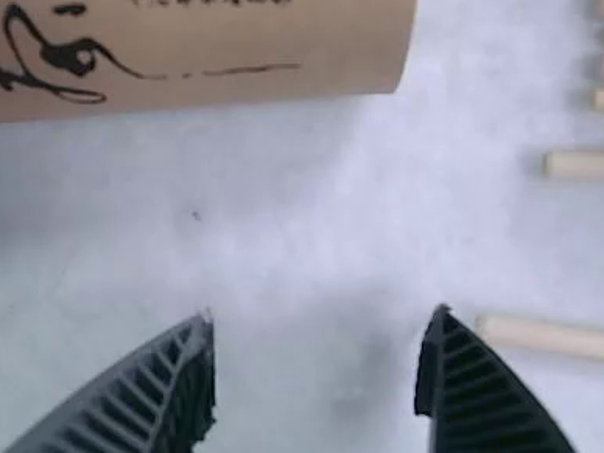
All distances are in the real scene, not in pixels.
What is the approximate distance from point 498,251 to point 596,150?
0.029m

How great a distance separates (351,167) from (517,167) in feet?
0.117

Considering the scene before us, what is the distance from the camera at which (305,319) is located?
0.159m

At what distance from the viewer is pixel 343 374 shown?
157 millimetres

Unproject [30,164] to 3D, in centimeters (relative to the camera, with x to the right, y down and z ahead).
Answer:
(-6.6, -1.5, 16.7)

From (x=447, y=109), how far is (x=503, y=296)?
0.042 metres

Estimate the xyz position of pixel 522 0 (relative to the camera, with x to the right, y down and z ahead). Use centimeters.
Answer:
(4.8, -5.0, 15.8)

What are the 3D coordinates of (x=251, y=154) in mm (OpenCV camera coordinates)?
(-12, -17, 164)

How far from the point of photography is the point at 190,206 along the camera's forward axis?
16.5cm

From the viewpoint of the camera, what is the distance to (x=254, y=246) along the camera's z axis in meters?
0.162

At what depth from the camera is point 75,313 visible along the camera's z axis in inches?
6.42

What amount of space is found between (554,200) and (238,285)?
0.071 meters

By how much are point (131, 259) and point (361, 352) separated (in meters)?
0.057

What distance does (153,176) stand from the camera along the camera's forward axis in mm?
166

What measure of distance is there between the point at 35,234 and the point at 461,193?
100 mm

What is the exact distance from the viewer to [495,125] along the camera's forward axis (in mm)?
157

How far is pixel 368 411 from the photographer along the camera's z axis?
0.512 ft

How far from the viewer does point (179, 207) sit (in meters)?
0.165
